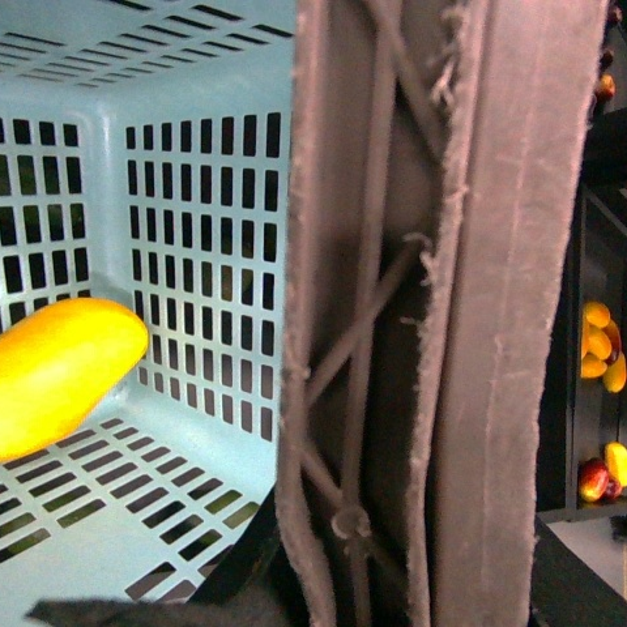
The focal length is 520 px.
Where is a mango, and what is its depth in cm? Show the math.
Location: (34, 379)
Edge pixels: (0, 335), (72, 431)
Apparent span = √((72 − 0)² + (431 − 335)²) = 120 px
Real span ≈ 6.3 cm
Distance = focal length × real span / apparent span = 520 × 6.3 / 120 = 27.3 cm
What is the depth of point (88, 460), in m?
0.297
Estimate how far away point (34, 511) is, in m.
0.259
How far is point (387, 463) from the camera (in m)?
0.074
